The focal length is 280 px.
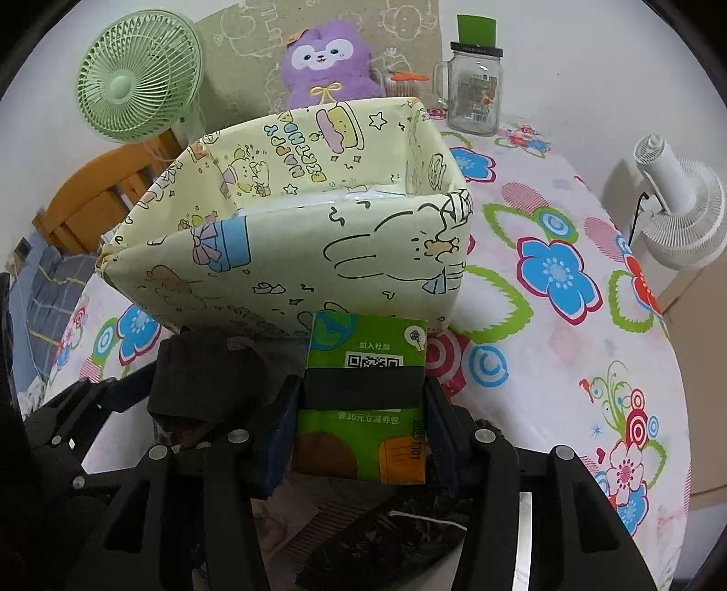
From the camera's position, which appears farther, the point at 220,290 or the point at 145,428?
the point at 145,428

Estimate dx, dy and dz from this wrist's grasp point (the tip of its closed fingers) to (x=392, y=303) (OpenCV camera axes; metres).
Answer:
(0.014, -0.040, 0.005)

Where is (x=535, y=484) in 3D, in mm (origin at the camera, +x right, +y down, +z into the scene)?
(53, 53, 61)

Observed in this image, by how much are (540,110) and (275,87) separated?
19.98 inches

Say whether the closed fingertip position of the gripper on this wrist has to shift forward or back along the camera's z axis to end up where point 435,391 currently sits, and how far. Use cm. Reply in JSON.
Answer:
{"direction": "back", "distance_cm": 2.5}

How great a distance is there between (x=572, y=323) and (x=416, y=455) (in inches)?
5.89

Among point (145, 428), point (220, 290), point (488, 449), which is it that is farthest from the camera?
point (145, 428)

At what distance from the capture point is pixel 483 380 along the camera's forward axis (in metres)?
0.149

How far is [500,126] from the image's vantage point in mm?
340

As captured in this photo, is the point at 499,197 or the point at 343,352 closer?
the point at 343,352

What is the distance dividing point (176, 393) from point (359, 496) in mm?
108

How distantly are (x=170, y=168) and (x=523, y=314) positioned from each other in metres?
0.283

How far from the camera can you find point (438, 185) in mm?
108

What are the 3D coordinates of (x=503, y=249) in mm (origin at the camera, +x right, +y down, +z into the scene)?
(113, -49, 199)

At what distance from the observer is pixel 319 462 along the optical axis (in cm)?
9.6

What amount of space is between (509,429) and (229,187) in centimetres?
29.7

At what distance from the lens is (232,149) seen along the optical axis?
0.197 metres

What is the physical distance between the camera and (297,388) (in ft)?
0.354

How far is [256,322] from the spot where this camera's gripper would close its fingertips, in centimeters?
7.1

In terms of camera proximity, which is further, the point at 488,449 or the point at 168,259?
the point at 168,259

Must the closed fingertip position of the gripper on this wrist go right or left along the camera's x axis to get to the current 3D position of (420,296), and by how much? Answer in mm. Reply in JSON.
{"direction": "right", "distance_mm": 26}

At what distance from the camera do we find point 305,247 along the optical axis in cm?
10.0

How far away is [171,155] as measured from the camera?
0.440 meters

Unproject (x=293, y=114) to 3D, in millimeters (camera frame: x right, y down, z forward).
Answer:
(-54, -157, 178)

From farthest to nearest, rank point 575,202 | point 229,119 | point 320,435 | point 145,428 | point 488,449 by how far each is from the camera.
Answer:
point 229,119 > point 575,202 > point 145,428 > point 320,435 > point 488,449

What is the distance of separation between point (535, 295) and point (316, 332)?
0.155 meters

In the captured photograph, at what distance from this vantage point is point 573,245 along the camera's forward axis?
0.638ft
